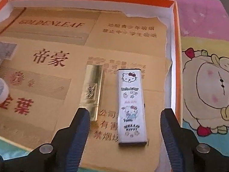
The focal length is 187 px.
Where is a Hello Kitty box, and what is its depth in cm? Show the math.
Position in the image: (132, 106)
Endpoints: (118, 108), (144, 106)
Size in pixels = sqrt((144 - 118)^2 + (108 - 106)^2) = 26 px
Physical size: about 2.4 cm
Distance = focal length * physical size / size in pixels = 187 * 2.4 / 26 = 17.3 cm
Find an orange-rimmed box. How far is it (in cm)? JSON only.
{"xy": [176, 51], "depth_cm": 20.0}
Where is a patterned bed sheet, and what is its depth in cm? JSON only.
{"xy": [214, 87], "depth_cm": 20.0}
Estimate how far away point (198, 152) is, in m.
0.07
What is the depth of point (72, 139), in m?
0.08
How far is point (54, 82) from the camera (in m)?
0.20
